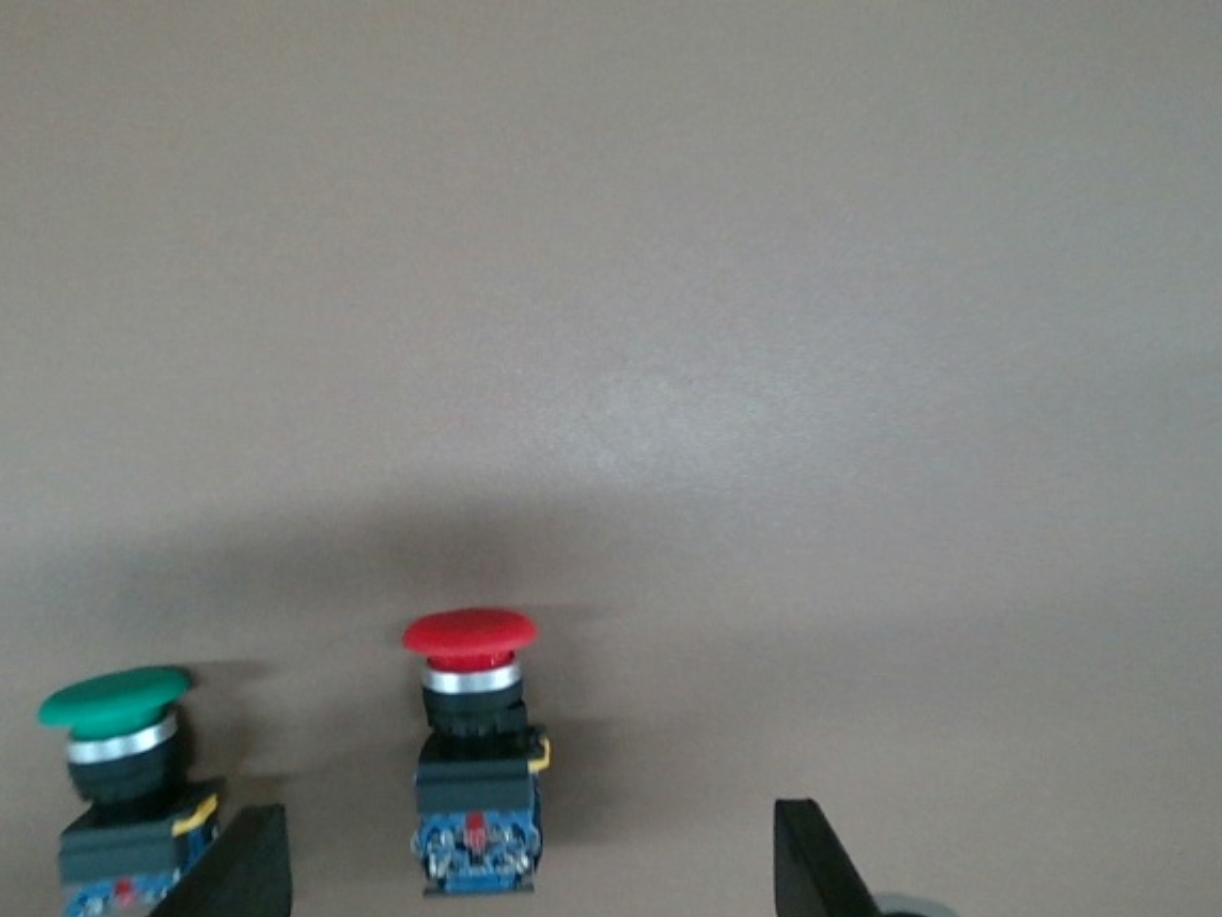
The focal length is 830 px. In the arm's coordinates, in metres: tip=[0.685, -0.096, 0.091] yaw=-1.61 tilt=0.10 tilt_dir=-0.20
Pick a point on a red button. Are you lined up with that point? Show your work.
Red button: pixel (473, 755)
Where the gripper would land: (544, 697)
Offset right in the image ≈ -0.021 m
Offset up in the image ≈ -0.011 m
Image right, in the arm's axes = (cos(yaw), sin(yaw)) = (cos(-1.61), sin(-1.61)) = (-0.039, -0.999)
Image up, in the arm's axes = (-sin(yaw), cos(yaw)) = (0.999, -0.039)
Move = offset right · image right + offset up · image up = -0.021 · (-0.039, -0.999) + (-0.011) · (0.999, -0.039) = (-0.010, 0.021) m
New position = tip + move = (0.685, -0.096) + (-0.010, 0.021) = (0.675, -0.075) m
Length of the move = √((-0.010)² + 0.021²) = 0.023 m
Lined up (within 0.02 m)? 0.023 ≥ 0.02, so no
